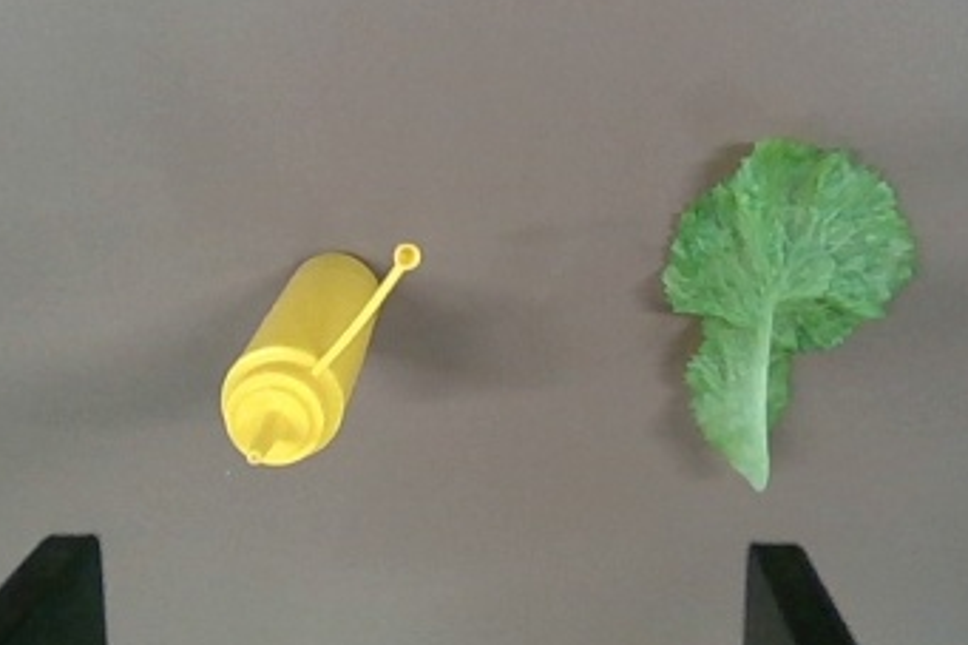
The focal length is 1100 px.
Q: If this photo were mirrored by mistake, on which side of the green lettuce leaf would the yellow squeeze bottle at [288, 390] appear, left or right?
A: right
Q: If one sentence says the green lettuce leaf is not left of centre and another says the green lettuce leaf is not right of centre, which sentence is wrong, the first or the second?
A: the second
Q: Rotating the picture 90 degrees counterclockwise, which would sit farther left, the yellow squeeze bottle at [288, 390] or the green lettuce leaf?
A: the green lettuce leaf
